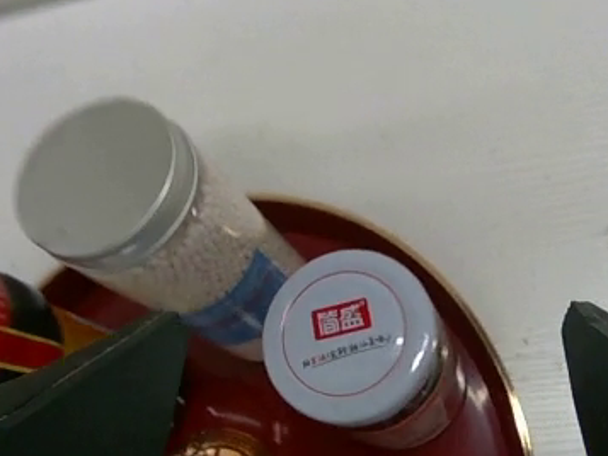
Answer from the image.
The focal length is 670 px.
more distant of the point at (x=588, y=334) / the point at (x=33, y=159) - The point at (x=33, y=159)
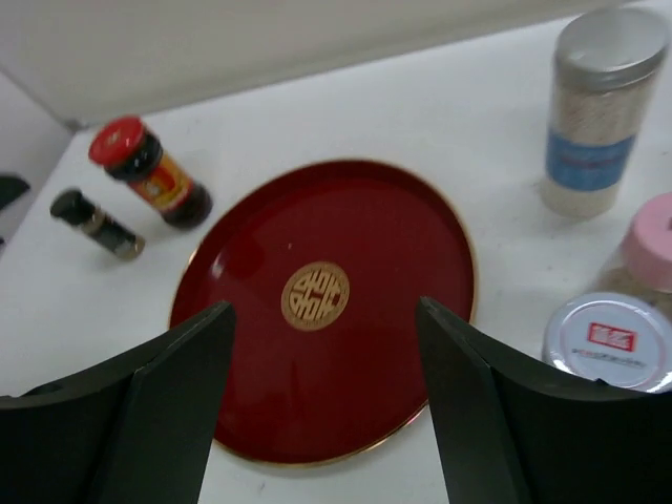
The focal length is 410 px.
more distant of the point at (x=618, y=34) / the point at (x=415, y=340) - The point at (x=415, y=340)
